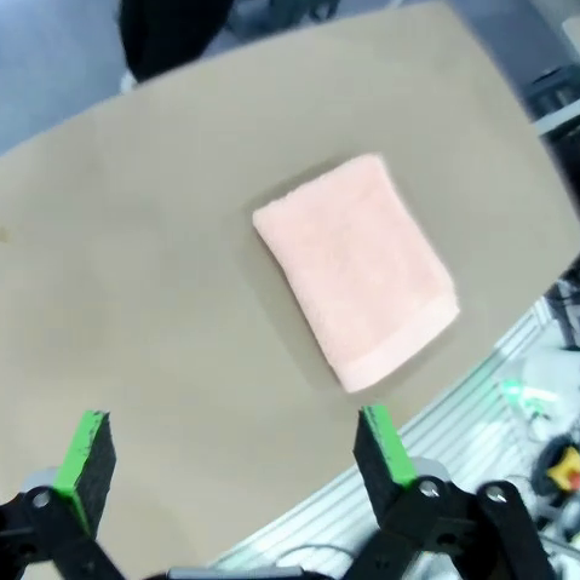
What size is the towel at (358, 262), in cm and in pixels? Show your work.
True size ≈ 25.4 cm
Edge pixels: (314, 180), (409, 357)
Size in pixels = √((409 − 314)² + (357 − 180)²) = 201 px
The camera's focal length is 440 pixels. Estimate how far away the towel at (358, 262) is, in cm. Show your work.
Depth = focal length × true size ÷ size in pixels = 440 × 25.4 ÷ 201 = 55.6 cm
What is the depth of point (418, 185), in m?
0.628
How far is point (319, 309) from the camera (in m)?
0.513
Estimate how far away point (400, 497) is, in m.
0.091
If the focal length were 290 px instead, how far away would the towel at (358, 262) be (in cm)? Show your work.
Depth = focal length × true size ÷ size in pixels = 290 × 25.4 ÷ 201 = 36.6 cm
